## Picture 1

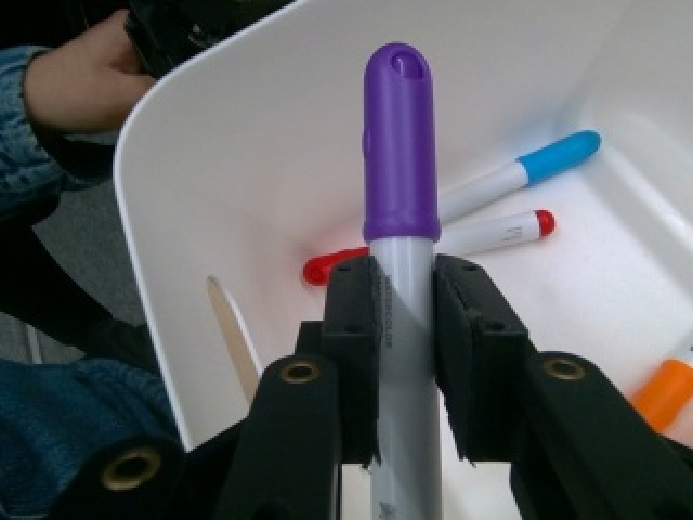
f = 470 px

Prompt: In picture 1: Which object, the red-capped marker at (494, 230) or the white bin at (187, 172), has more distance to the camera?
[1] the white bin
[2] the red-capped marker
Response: [2] the red-capped marker

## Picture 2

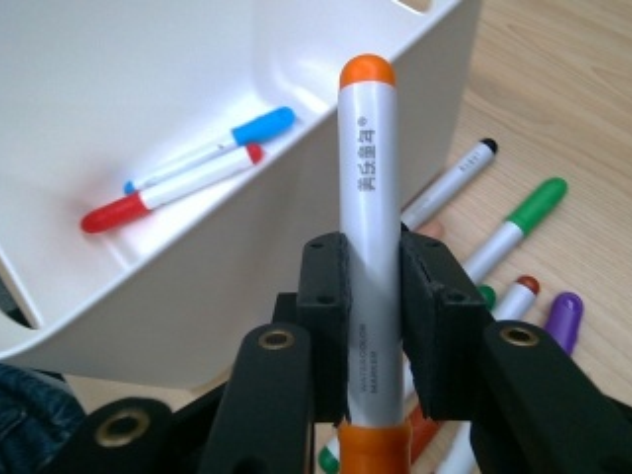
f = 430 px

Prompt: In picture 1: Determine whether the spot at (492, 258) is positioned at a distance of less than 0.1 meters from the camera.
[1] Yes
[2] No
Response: [2] No

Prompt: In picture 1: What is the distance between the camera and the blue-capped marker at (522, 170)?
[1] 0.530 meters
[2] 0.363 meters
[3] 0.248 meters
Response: [3] 0.248 meters

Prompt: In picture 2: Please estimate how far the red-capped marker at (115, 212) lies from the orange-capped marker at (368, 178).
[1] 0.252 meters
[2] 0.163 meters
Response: [1] 0.252 meters

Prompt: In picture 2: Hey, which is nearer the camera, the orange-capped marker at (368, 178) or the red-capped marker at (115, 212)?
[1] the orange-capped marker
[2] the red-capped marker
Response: [1] the orange-capped marker

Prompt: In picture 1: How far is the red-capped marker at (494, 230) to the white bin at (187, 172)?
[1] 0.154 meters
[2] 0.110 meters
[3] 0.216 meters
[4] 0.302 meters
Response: [1] 0.154 meters

